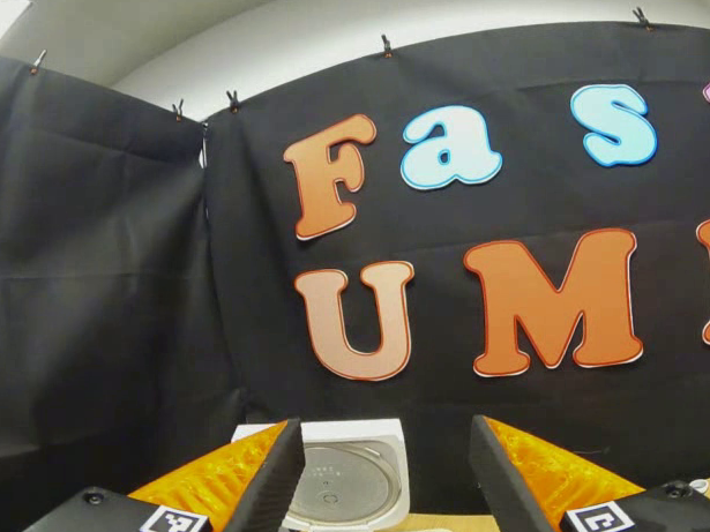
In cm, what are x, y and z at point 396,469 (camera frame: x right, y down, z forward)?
(5.0, 30.4, 41.6)

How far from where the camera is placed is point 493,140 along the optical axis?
745 mm

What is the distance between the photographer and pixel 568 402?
24.24 inches

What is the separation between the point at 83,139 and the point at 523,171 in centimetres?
114.3

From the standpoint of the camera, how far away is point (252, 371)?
1.07 metres

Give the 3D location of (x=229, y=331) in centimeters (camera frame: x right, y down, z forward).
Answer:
(-39.9, 23.2, 109.9)

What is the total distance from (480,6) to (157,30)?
170.1cm

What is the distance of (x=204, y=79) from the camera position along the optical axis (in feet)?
4.47

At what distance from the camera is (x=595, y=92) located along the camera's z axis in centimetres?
63.0

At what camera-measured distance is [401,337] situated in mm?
806

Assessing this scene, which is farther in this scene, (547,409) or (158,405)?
(158,405)

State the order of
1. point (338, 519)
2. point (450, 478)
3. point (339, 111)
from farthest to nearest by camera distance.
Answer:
point (339, 111) → point (450, 478) → point (338, 519)

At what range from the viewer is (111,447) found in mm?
622

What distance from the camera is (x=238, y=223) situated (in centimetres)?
111.0

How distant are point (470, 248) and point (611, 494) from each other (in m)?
0.70

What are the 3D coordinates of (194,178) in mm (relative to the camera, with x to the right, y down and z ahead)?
(-562, -347, 1169)

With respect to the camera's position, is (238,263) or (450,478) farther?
(238,263)

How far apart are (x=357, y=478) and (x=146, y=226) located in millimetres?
911

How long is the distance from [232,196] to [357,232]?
50.0 centimetres

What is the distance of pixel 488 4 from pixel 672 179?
0.96 metres

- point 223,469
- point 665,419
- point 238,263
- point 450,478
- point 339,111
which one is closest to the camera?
point 223,469

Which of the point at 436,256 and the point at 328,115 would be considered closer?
the point at 436,256

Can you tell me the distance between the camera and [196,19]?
141.6 cm
